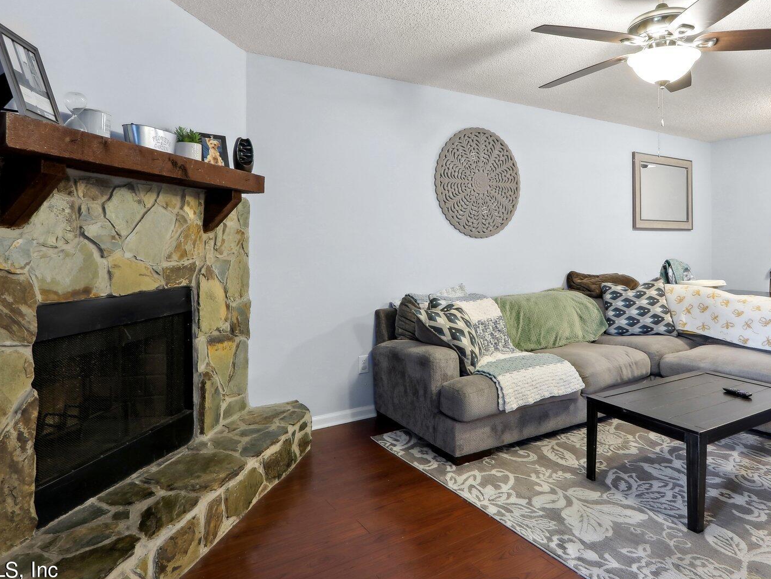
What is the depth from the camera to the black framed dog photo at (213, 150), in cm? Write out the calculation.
Edge pixels: (200, 133), (229, 168)
Real span across the view ~ 22.6 cm
Span in the image = sqrt((229 - 200)**2 + (168 - 133)**2) = 45 px
Focal length ~ 510 px
Distance from the camera = focal length * real span / span in the image = 510 * 22.6 / 45 = 256.1 cm
